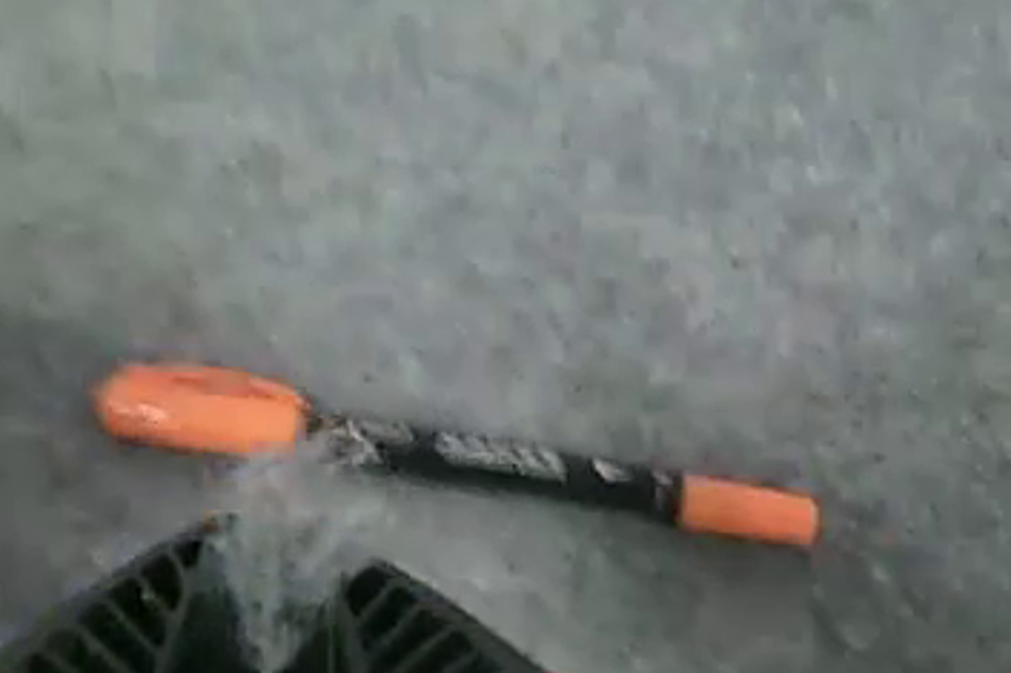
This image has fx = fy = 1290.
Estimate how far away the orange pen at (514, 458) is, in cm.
25.4
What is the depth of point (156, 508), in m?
0.260
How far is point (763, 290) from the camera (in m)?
0.281
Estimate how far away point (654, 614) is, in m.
0.250
